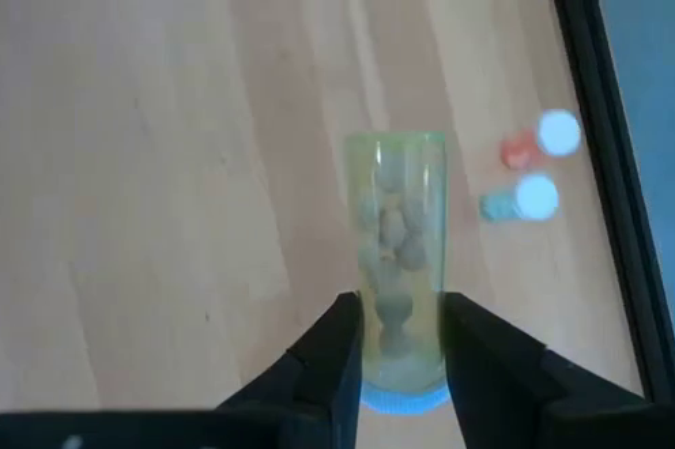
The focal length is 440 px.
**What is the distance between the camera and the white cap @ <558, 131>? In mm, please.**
The white cap @ <558, 131> sits about 273 mm away.

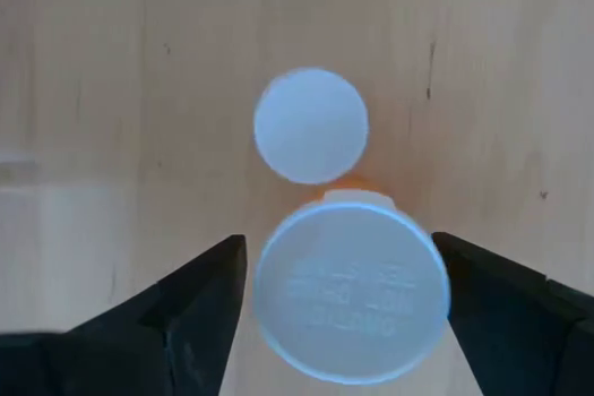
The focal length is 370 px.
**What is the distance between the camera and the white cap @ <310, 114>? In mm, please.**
The white cap @ <310, 114> sits about 86 mm away.

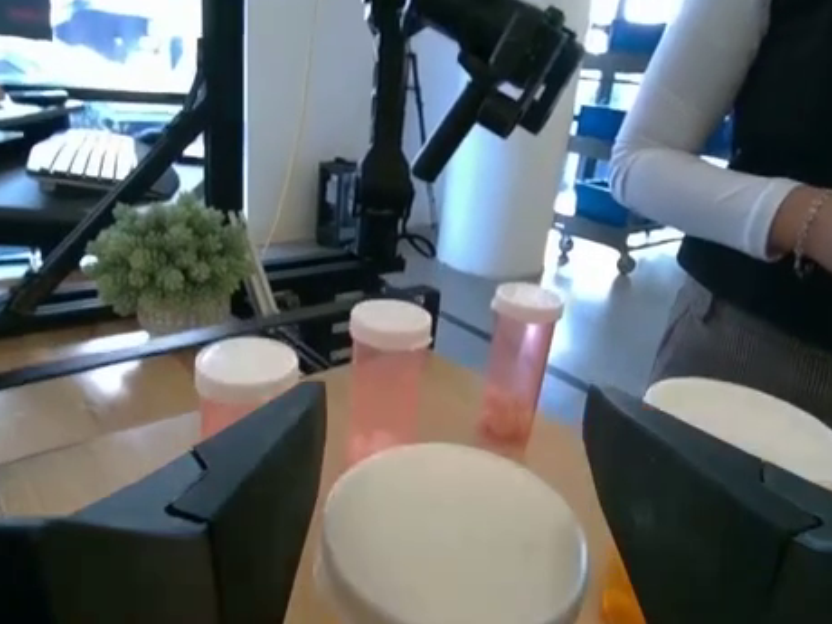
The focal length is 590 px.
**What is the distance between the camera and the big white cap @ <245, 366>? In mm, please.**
The big white cap @ <245, 366> sits about 163 mm away.

